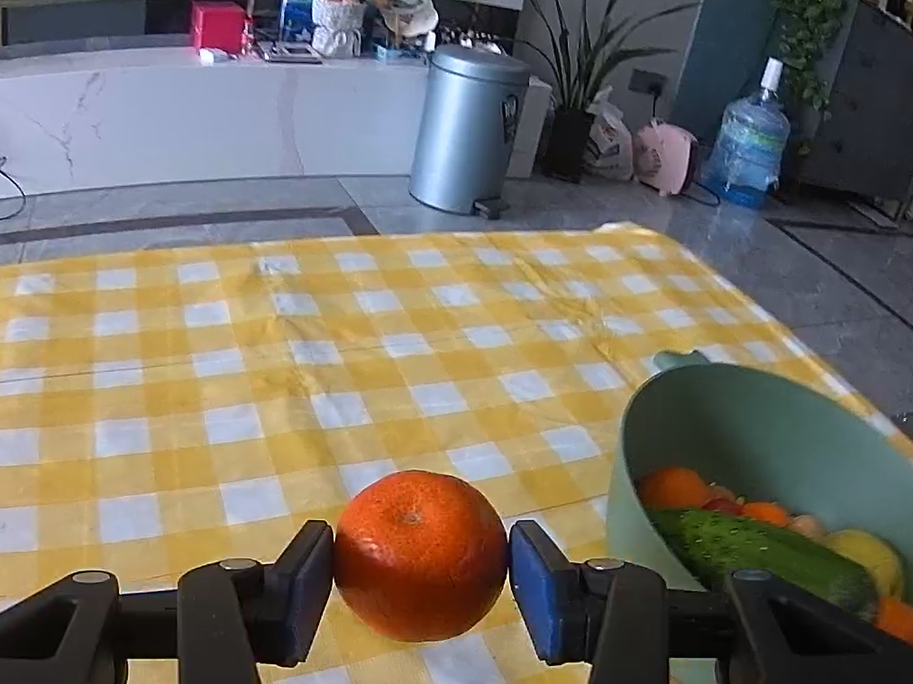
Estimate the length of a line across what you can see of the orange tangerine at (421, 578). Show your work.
Real size ≈ 3.9 cm
Endpoints: (421, 470), (421, 642)
Size in the image = 642 − 470 = 172 px
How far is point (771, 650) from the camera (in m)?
0.07
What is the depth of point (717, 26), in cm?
218.3
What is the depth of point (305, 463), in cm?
34.8
